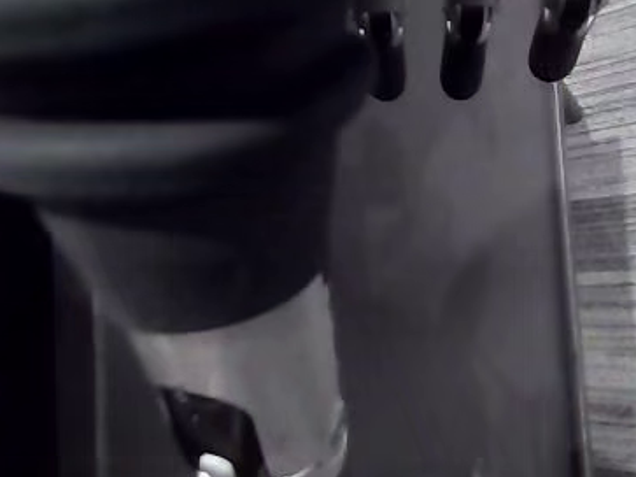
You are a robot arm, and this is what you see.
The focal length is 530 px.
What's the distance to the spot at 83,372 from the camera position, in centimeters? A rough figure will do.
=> 10 centimeters
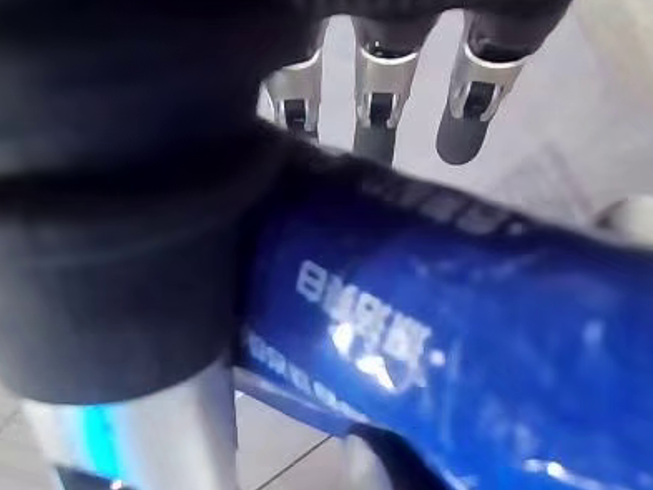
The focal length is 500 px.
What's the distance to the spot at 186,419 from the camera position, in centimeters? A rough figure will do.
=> 7 centimeters
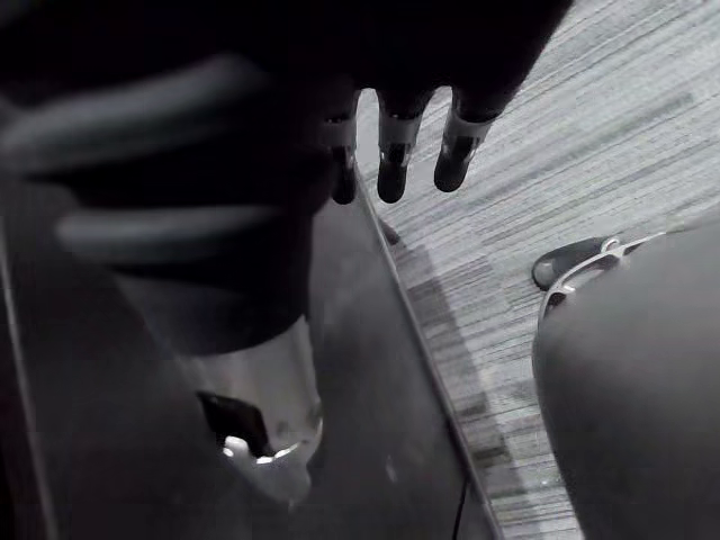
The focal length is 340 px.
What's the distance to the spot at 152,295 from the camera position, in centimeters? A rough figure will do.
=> 6 centimeters
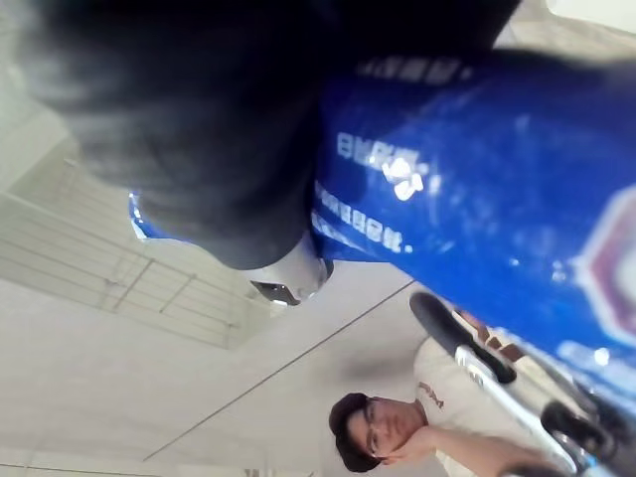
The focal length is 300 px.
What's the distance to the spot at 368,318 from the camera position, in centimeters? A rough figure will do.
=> 80 centimeters
